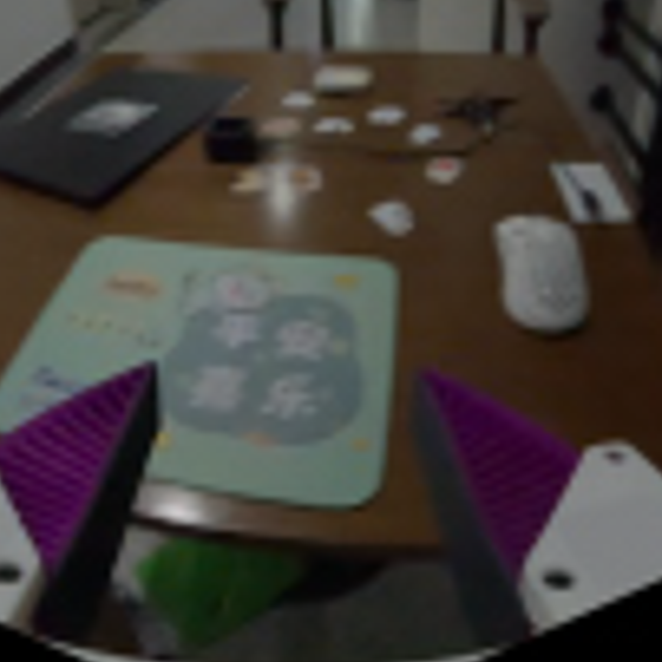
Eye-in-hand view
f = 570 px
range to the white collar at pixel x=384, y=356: no white collar in view
viewer distance to point x=331, y=494: 320 mm
green mat in frame: yep
viewer distance to the mouse at pixel x=540, y=272: 399 mm
table position in the image: x=42, y=258
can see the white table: nope
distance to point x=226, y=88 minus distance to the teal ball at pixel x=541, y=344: no teal ball in view
